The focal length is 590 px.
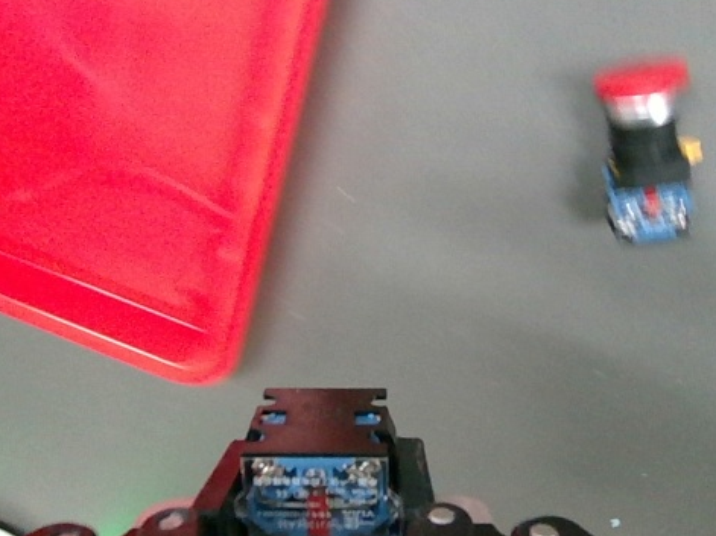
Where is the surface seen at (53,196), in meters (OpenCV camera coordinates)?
(-0.188, -0.044, 0.364)

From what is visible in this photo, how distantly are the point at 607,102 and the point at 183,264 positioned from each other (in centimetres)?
25.0

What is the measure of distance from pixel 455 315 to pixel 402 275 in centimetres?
3.8

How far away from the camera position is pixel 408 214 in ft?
1.04

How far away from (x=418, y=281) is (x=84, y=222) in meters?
0.21

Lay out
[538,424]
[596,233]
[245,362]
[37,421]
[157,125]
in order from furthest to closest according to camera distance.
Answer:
[37,421] → [245,362] → [538,424] → [157,125] → [596,233]

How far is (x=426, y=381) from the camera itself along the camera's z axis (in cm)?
35.7

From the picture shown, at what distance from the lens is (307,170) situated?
0.32 m

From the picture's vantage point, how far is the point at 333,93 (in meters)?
0.30

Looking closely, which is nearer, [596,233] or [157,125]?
[596,233]

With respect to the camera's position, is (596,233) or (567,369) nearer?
(596,233)

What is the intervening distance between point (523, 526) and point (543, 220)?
0.705 feet

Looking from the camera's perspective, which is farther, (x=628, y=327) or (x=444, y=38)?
(x=628, y=327)

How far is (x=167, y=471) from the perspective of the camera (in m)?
0.44

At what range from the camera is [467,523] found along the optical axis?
0.378 ft

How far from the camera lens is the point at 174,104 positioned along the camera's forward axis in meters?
0.32

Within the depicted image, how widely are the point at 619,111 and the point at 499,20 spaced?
69mm

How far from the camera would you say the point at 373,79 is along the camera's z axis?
29.4 centimetres

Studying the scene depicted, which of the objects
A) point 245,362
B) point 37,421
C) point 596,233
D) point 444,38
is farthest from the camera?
point 37,421

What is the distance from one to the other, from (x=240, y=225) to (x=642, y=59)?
0.22 metres

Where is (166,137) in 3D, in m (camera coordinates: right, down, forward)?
(-0.107, -0.073, 0.330)

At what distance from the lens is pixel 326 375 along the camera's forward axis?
372 mm

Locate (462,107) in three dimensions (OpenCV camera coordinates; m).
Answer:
(0.052, -0.079, 0.290)
